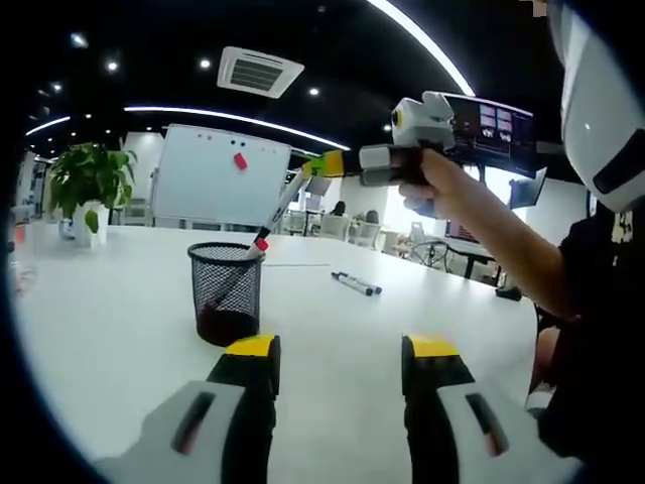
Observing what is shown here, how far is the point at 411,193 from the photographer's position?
0.241 meters

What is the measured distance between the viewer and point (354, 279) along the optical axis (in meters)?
0.492

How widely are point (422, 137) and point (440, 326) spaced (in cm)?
29.3

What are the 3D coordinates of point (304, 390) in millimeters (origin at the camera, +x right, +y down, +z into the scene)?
(-28, 129, 156)

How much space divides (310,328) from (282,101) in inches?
151.55

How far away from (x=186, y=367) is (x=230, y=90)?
147.01 inches

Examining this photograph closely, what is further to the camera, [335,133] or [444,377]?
[335,133]

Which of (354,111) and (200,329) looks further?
(354,111)

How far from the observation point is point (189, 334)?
18.9 centimetres

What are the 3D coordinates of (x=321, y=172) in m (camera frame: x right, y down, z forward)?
(-0.016, -0.080, 0.225)

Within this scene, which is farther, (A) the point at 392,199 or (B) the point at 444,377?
(A) the point at 392,199

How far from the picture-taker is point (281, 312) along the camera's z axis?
0.303 m

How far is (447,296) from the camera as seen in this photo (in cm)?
48.1

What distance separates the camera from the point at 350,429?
0.387 feet

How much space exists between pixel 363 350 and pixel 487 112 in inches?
44.43

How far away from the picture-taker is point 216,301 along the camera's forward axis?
18.0cm

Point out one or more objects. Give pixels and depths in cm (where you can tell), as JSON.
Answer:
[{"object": "whiteboard", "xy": [220, 176], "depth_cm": 116.4}, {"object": "red cap", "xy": [262, 244], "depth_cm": 20.4}, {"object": "potted plant", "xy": [89, 182]}, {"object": "white table", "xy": [121, 333]}, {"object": "black mesh pen holder", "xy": [226, 292]}]

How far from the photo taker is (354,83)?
2414 mm
